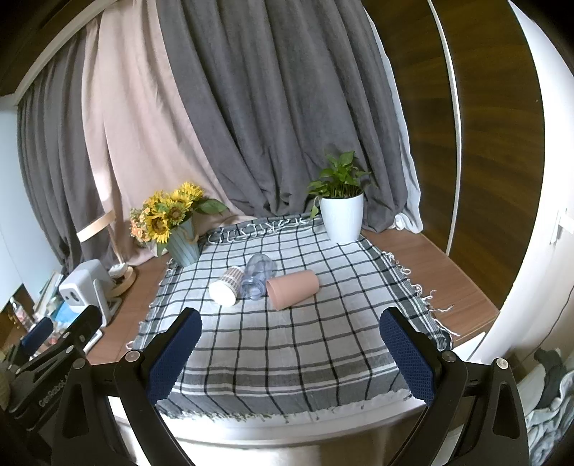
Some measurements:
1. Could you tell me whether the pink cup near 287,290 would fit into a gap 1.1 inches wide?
No
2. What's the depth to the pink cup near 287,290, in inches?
Its depth is about 18.2 inches.
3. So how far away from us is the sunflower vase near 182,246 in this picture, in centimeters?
That's 68.8 centimeters.
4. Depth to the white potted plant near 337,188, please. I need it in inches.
Close to 24.8 inches.
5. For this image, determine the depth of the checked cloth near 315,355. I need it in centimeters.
About 37.1 centimeters from the camera.
